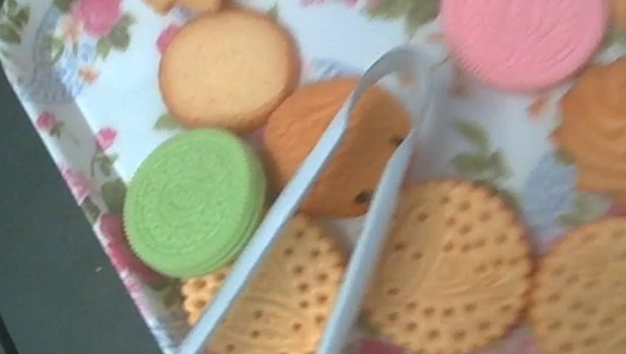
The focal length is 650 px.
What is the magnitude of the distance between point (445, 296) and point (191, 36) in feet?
0.35

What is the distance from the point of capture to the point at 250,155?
182 mm

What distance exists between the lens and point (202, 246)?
17.3 cm

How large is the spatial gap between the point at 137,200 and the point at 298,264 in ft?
0.17

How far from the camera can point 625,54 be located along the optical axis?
18.2 centimetres

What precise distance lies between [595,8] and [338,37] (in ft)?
0.23

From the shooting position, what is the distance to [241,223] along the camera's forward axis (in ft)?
0.56

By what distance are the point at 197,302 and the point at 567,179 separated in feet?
0.36

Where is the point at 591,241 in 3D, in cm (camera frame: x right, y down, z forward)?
(7.2, 1.7, 16.7)

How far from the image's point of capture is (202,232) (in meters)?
0.17

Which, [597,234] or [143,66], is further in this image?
[143,66]

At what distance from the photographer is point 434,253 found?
6.82 inches

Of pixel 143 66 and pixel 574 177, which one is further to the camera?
pixel 143 66

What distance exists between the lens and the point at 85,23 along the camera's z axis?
0.21 metres

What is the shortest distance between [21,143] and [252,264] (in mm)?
101

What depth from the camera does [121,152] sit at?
204 mm

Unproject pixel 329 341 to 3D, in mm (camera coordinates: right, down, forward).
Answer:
(4, 43, 165)

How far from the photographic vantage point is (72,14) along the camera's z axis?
21.3cm

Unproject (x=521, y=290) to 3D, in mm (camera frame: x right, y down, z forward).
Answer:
(54, 30, 168)
